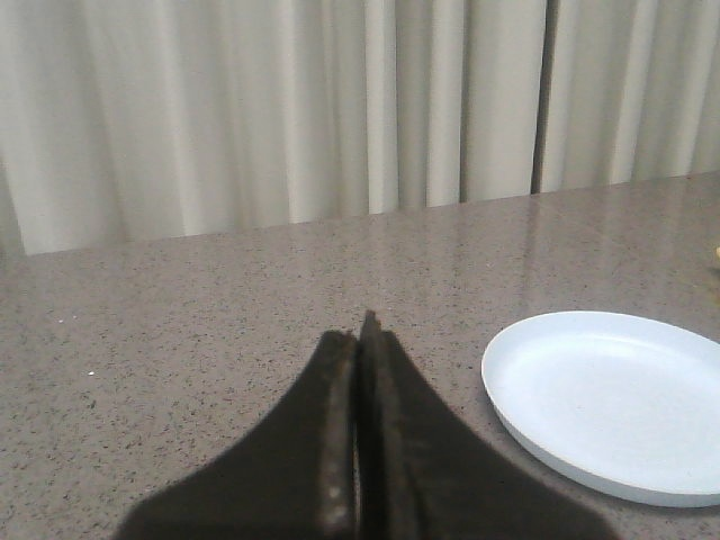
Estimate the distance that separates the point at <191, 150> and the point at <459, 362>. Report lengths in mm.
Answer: 418 millimetres
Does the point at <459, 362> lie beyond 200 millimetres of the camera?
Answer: Yep
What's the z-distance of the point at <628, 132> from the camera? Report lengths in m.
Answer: 0.82 metres
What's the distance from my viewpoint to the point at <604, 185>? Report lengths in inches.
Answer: 33 inches
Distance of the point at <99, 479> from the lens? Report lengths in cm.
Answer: 33 centimetres
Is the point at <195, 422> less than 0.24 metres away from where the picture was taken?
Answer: Nope
